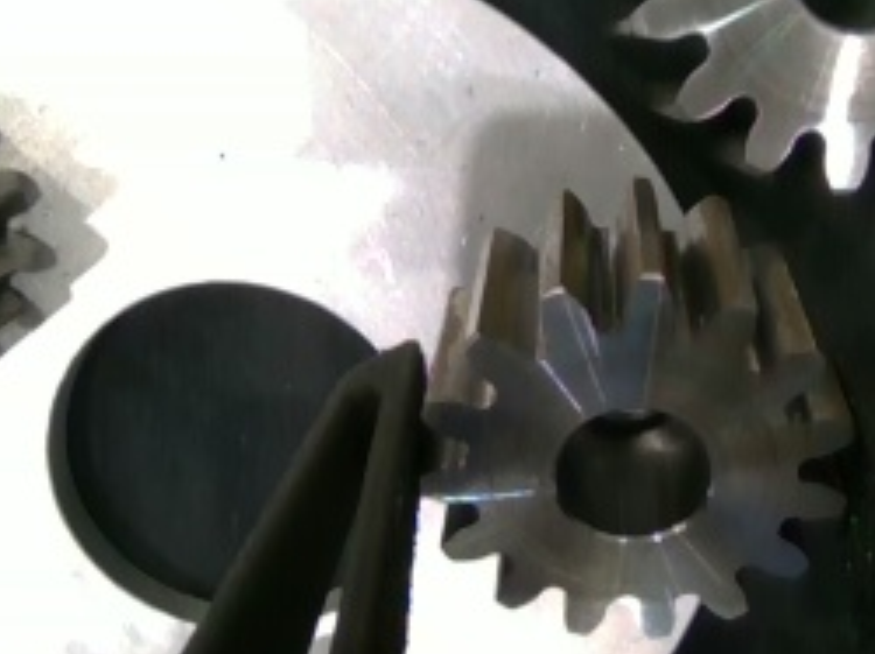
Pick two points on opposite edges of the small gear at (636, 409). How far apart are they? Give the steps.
Physical size ≈ 4.0 cm
Opposite edges: (428, 409), (845, 409)
Size in the image = 845 - 428 = 417 px
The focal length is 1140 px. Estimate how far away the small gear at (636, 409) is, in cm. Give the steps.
Depth = focal length * physical size / size in the image = 1140 * 4.0 / 417 = 10.9 cm
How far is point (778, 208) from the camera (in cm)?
15.4
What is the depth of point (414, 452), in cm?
10.7
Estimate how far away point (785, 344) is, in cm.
10.7
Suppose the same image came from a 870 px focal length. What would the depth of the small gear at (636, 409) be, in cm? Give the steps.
Depth = focal length * physical size / size in the image = 870 * 4.0 / 417 = 8.3 cm
